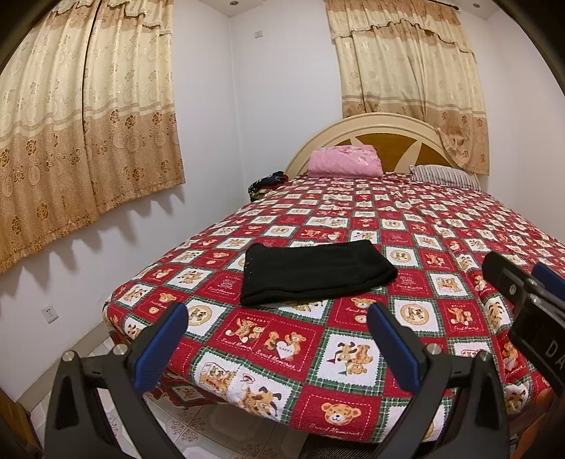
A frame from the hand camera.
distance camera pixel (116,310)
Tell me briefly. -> About 35.3 cm from the camera.
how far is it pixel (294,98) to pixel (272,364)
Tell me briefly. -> About 216.8 cm.
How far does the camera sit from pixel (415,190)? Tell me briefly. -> About 104.8 cm.
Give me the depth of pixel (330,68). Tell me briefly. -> Around 150.8 cm.
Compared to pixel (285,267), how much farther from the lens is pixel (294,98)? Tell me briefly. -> by 136.4 cm
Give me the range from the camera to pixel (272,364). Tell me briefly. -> About 24.7 cm.
